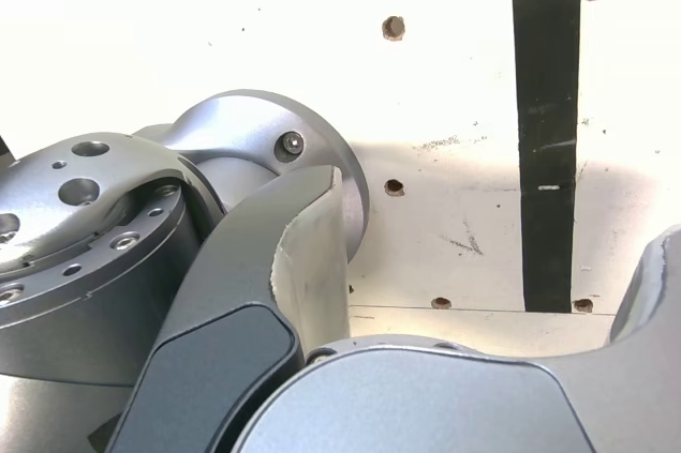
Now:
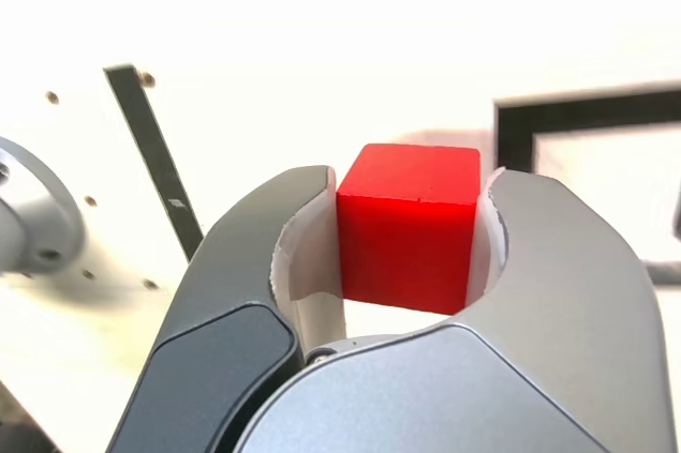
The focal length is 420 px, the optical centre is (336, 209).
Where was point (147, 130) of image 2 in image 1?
[549, 71]
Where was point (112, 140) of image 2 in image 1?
[473, 92]
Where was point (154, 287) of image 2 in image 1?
[449, 305]
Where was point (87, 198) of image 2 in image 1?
[390, 183]
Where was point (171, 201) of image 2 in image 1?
[538, 184]
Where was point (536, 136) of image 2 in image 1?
out of view
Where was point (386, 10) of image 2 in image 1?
out of view
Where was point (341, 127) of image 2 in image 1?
out of view
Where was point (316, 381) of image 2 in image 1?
on the gripper
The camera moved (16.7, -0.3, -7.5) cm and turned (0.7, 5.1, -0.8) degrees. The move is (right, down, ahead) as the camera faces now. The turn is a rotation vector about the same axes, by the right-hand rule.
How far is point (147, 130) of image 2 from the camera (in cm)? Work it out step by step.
In image 1: (549, 71)
Lens distortion: small
With the camera's turn undone = (549, 71) rotated by (-0.7, -5.1, 0.8) degrees = (505, 85)
Parallax in x = 505 − 147 = 358 px
Pixels from centre = 505 − 336 = 169 px
Depth = (focal length × move right − pixels from centre × move ahead) ÷ parallax = (420 × 16.7 − 169 × (-7.5)) ÷ 358 = (7014 − (-1267.5)) ÷ 358 = 8281.5 ÷ 358 = 23.1 cm
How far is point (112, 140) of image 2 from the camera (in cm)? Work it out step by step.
In image 1: (473, 92)
Lens distortion: small
With the camera's turn undone = (473, 92) rotated by (-0.7, -5.1, 0.8) degrees = (434, 102)
Parallax in x = 434 − 112 = 322 px
Pixels from centre = 434 − 336 = 98 px
Depth = (focal length × move right − pixels from centre × move ahead) ÷ parallax = (420 × 16.7 − 98 × (-7.5)) ÷ 322 = (7014 − (-735)) ÷ 322 = 7749 ÷ 322 = 24.1 cm
